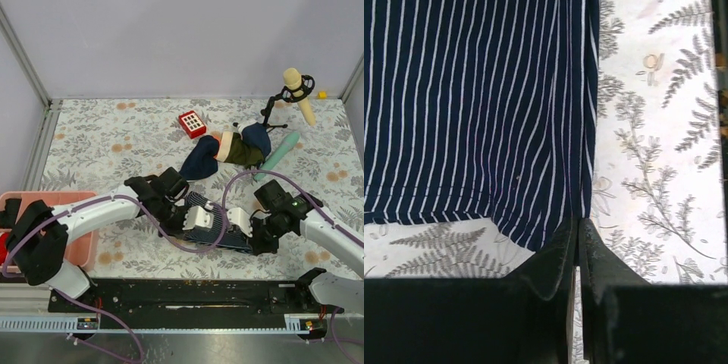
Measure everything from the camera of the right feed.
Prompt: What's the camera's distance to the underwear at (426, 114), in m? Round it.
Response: about 0.20m

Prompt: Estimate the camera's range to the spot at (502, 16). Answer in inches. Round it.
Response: about 7in

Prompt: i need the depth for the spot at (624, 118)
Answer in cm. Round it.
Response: about 19cm

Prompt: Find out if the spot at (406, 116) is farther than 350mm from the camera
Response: nope

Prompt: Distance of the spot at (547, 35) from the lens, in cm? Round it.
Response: about 18cm

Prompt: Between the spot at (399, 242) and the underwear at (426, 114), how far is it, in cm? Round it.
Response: about 8cm

